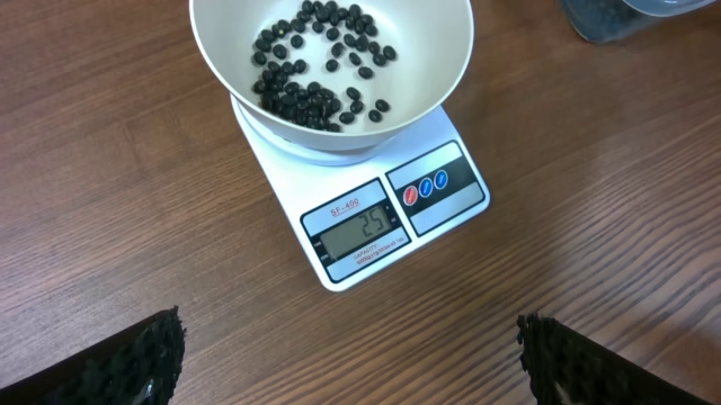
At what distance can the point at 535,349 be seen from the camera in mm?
95

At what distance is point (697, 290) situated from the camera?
0.32 m

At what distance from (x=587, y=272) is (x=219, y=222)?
1.006ft

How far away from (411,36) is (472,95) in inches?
3.54

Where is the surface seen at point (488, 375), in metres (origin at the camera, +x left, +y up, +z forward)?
(-0.097, -0.132, 0.279)

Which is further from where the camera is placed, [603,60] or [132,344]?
[603,60]

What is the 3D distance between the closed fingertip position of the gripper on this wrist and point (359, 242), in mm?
174

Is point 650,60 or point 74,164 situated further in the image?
point 650,60

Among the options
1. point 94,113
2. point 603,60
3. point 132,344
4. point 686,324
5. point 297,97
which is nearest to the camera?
point 132,344

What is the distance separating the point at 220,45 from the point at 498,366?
302 mm

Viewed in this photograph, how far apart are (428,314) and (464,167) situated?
0.12 m

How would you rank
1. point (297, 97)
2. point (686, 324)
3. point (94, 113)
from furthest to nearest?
point (686, 324) > point (94, 113) > point (297, 97)

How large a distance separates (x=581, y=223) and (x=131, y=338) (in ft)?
1.13

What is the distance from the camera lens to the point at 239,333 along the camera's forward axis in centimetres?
26.0

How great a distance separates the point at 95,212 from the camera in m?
0.26

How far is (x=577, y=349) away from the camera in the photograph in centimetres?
7.7

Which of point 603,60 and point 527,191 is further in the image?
point 603,60

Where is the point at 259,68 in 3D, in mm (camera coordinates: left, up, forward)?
(74, 99, 265)

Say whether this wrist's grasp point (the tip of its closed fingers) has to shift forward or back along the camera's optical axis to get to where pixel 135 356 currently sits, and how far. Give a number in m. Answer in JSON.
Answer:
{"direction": "back", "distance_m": 0.020}

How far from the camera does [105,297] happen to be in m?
0.25

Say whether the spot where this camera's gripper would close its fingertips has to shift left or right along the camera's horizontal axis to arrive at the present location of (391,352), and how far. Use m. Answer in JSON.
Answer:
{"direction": "right", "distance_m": 0.023}

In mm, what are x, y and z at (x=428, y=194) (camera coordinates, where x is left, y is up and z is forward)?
(-52, 7, 285)

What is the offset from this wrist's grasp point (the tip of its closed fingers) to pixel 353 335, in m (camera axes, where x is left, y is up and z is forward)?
(0.006, -0.064, 0.176)

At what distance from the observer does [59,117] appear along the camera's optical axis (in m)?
0.28

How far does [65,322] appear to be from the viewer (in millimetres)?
245

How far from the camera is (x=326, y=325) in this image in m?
0.27

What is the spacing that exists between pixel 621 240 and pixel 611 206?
0.102 feet
